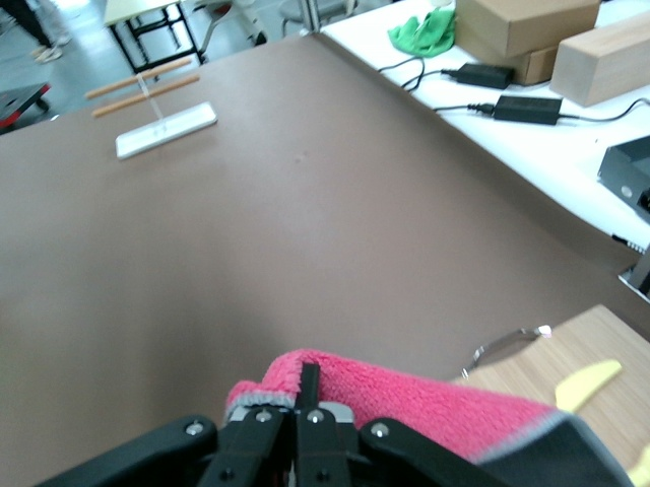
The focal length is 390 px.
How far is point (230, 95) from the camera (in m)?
1.017
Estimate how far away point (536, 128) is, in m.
0.687
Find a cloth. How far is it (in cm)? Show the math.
Pixel: (428, 40)
Edges: (395, 46), (454, 25)
Apparent size = √((454 - 395)² + (46 - 25)²) = 63 px
True size ≈ 14.7 cm
Depth = focal length · true size / apparent size = 390 · 14.7 / 63 = 91.0 cm
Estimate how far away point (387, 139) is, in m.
0.743
